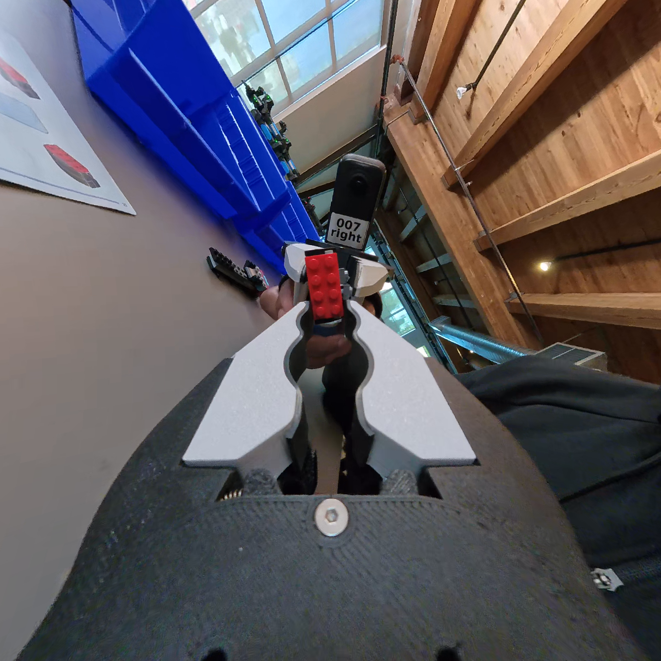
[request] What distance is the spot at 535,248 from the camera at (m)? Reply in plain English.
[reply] 3.90 m from the camera.
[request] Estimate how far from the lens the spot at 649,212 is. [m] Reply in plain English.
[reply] I'd estimate 2.39 m.
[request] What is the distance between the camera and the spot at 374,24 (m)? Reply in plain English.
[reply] Its depth is about 3.40 m.
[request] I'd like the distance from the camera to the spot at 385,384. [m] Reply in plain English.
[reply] That's 0.08 m.
